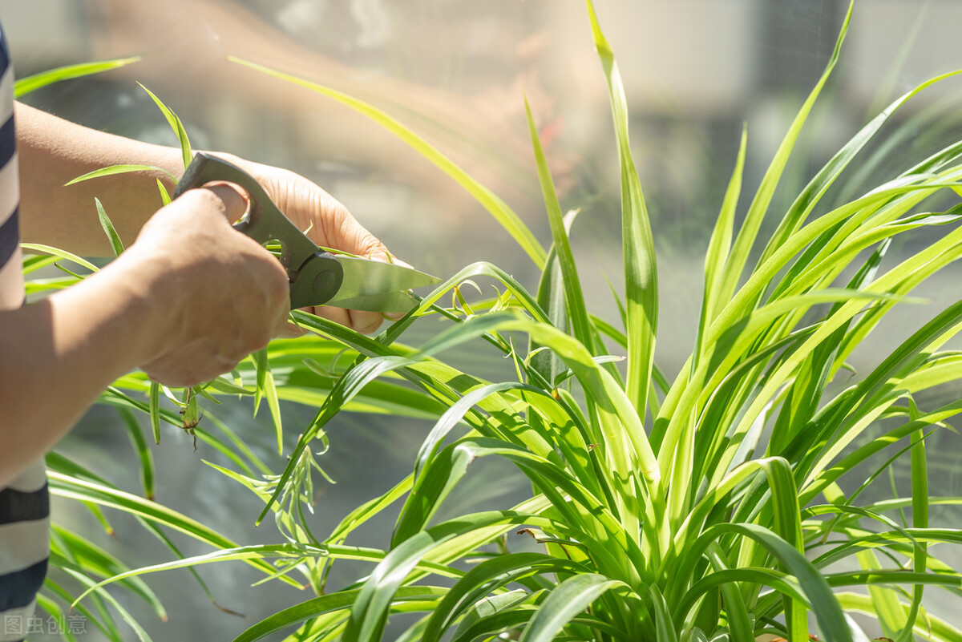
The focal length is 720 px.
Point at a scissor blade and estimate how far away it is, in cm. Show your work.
Position in the image: (378, 285)
Endpoints: (341, 285), (438, 283)
Span in pixels = √((438 − 341)² + (285 − 283)²) = 97 px
Actual span ≈ 6.0 cm
Distance = focal length × actual span / span in pixels = 720 × 6.0 / 97 = 44.5 cm
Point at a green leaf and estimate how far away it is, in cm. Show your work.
Position in the image: (427, 154)
Endpoints: (231, 56), (543, 249)
Span in pixels = √((543 − 231)² + (249 − 56)²) = 367 px
Actual span ≈ 26.9 cm
Distance = focal length × actual span / span in pixels = 720 × 26.9 / 367 = 52.8 cm
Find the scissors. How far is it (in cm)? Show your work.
Position in the image: (307, 256)
Endpoints: (186, 171), (407, 312)
Span in pixels = √((407 − 186)² + (312 − 171)²) = 262 px
Actual span ≈ 15.1 cm
Distance = focal length × actual span / span in pixels = 720 × 15.1 / 262 = 41.5 cm
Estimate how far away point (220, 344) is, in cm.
33.7
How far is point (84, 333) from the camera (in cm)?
27.2
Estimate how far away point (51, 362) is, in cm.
26.5
